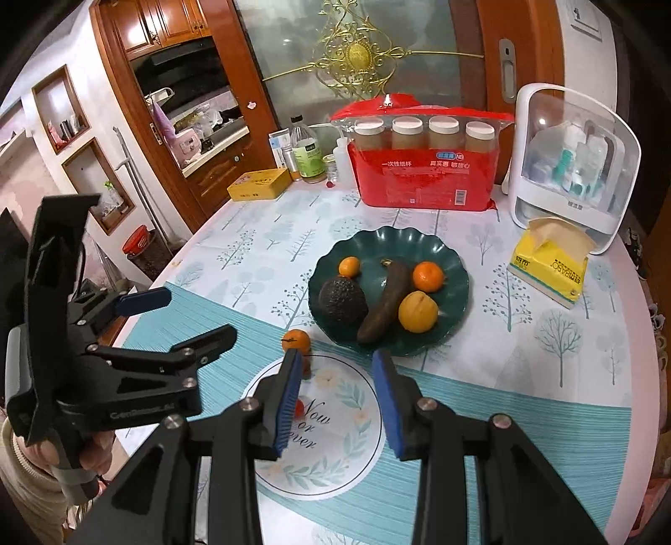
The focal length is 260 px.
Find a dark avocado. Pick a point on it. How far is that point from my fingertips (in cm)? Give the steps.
Where the fingertips would meet: pixel (338, 359), depth ≈ 12.9 cm
Dark avocado: pixel (341, 296), depth ≈ 33.4 cm
Ahead = object depth - fingertip depth = 33.4 - 12.9 = 20.5 cm
Right of the fingertips ≈ 0.5 cm
Down from the fingertips ≈ -2.7 cm
Straight-line distance = √(ahead² + right² + down²) = √(20.5² + 0.5² + (-2.7)²) = 20.7 cm
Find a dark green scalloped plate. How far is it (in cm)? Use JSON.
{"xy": [409, 245], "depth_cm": 42.4}
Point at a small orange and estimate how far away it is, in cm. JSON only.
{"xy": [427, 275], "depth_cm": 34.6}
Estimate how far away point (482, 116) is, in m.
0.310
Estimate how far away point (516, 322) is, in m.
0.302
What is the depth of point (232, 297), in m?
0.457
